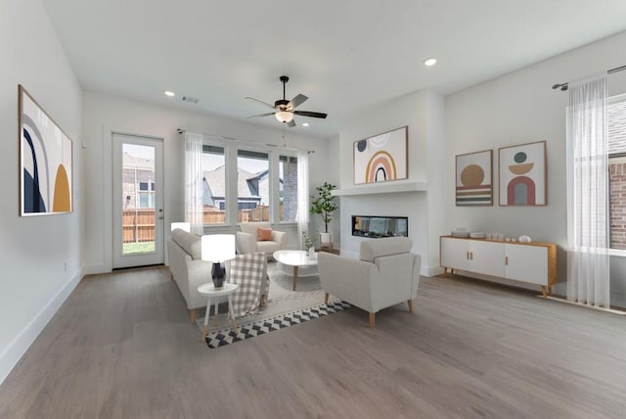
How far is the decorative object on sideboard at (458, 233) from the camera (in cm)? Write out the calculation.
Edges: (450, 233), (469, 233)
True span ≈ 31.3 cm
Apparent span = 469 - 450 = 19 px
Focal length ≈ 260 px
Distance = focal length · true span / apparent span = 260 · 31.3 / 19 = 428.3 cm
